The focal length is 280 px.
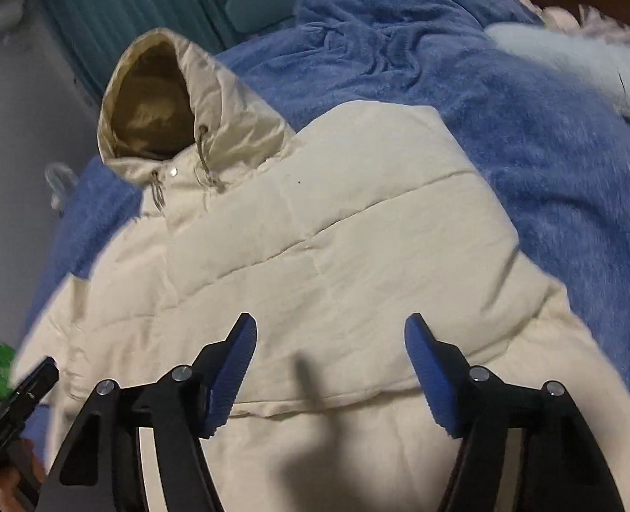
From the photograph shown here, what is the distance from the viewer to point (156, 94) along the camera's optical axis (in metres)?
0.322

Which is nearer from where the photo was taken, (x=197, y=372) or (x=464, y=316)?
(x=197, y=372)

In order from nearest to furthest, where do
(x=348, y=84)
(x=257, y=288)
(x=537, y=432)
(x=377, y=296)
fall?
(x=537, y=432), (x=377, y=296), (x=257, y=288), (x=348, y=84)

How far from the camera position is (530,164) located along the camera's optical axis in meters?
0.182

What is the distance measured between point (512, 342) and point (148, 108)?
0.492 metres

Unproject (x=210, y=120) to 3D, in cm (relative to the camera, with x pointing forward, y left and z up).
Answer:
(26.8, 11.6, 14.7)

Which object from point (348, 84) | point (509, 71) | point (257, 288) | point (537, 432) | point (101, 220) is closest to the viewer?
point (537, 432)

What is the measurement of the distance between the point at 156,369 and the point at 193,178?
0.226 metres

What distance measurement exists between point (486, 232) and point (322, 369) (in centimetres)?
12.2

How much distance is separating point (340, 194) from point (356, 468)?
174 mm

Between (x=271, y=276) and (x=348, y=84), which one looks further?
(x=348, y=84)

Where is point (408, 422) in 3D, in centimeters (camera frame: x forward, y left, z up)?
(11.8, -4.5, -8.4)

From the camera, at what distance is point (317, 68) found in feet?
1.510

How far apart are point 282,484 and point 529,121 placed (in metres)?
0.350

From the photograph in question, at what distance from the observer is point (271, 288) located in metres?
0.179

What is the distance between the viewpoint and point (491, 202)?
0.150 meters

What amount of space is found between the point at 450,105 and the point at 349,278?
259 millimetres

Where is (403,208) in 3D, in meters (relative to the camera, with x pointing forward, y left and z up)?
(0.172, -0.056, 0.030)

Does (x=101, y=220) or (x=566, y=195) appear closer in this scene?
(x=566, y=195)

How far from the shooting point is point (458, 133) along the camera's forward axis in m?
0.255

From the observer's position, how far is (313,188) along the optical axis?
20.9 centimetres

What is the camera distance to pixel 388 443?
11.4cm

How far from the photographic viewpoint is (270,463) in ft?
0.419
